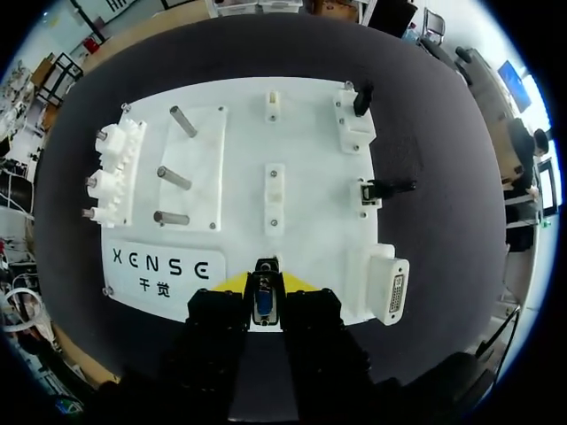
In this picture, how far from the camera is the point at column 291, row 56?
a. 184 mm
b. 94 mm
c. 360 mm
a
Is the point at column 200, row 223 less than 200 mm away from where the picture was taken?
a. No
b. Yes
b
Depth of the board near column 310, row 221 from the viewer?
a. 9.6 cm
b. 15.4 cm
b
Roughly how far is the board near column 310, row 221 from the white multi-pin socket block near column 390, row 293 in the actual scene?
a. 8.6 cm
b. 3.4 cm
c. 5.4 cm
a
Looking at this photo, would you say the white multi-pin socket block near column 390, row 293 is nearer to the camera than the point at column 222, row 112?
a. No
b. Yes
b
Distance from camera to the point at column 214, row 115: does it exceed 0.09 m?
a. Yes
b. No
a
